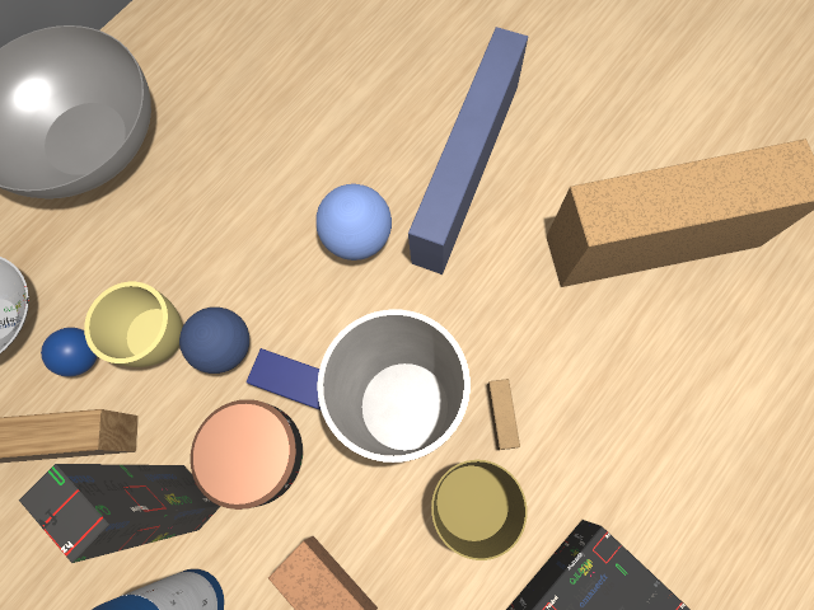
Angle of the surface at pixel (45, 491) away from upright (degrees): 90
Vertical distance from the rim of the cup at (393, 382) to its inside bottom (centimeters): 13.5
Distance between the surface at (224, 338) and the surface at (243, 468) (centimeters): 10.4
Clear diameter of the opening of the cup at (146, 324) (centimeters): 6.1
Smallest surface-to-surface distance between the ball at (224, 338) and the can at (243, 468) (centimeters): 2.7
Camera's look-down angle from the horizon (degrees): 74
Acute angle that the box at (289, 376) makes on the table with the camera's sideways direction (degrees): 20
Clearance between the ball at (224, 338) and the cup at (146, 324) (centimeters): 0.5
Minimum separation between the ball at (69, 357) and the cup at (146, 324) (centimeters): 1.2
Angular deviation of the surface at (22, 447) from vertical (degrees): 89
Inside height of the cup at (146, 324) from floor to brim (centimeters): 4.6
